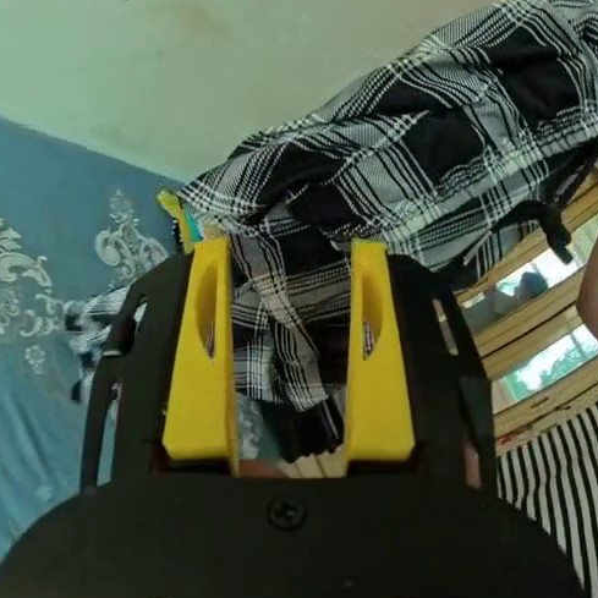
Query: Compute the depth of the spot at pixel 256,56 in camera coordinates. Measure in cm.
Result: That's 94.1 cm.
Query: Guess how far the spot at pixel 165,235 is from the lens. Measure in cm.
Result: Looks like 118.6 cm.
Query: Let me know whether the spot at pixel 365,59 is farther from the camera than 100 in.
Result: nope
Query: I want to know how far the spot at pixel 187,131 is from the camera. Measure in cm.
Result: About 115.0 cm from the camera.
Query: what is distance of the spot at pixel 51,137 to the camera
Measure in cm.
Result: It's about 83.7 cm away.
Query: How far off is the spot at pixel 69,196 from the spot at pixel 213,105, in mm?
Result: The distance is about 595 mm.
